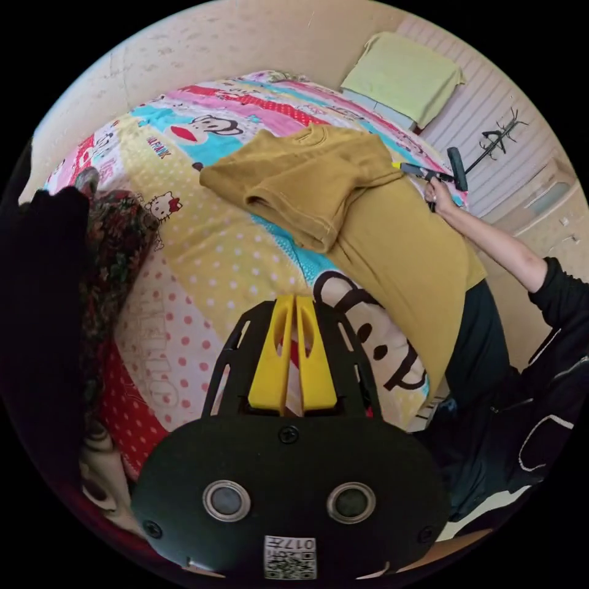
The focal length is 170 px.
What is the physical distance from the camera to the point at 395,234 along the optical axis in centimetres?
27.5

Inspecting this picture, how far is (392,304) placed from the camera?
0.697ft

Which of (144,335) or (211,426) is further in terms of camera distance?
(144,335)

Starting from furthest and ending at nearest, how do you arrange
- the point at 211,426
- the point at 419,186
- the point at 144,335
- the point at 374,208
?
the point at 419,186 → the point at 374,208 → the point at 144,335 → the point at 211,426

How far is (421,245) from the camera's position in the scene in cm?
28.4

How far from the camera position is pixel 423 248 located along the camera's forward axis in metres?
0.283

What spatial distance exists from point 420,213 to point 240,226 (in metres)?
0.401

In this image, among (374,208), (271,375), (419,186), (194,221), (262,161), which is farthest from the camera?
(419,186)

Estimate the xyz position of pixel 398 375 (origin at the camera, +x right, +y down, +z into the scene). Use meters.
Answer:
(0.138, 0.102, 0.196)

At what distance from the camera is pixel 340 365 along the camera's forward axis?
0.075m

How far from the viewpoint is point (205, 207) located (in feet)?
0.668

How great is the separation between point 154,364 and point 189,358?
1.76 inches

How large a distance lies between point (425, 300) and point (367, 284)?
0.408ft

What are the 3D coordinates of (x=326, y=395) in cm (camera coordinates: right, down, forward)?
(1.2, 3.9, 6.4)

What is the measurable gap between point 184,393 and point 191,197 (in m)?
0.259

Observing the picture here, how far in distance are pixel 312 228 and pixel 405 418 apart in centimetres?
28.9

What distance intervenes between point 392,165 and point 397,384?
540 mm

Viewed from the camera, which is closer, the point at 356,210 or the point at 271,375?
the point at 271,375

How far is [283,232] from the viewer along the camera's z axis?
0.218 meters

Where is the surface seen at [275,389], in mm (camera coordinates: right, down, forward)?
(-8, 37, 65)

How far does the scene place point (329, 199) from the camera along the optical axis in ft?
0.729

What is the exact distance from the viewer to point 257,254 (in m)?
0.200
